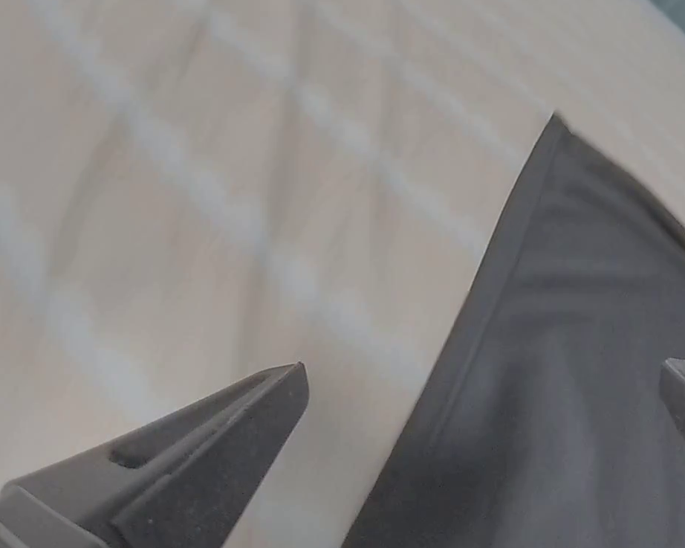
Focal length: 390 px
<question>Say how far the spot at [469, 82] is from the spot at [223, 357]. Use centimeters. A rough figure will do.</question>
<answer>~23 cm</answer>
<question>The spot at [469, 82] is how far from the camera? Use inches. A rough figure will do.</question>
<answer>10 in, roughly.</answer>
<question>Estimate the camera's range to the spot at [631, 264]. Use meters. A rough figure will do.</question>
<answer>About 0.21 m from the camera.</answer>
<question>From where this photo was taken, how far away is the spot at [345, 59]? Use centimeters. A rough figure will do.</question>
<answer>Its depth is about 22 cm.</answer>
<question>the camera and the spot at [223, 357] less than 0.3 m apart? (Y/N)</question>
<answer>Y</answer>
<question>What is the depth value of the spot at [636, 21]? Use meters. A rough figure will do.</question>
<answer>The spot at [636, 21] sits about 0.47 m away.</answer>
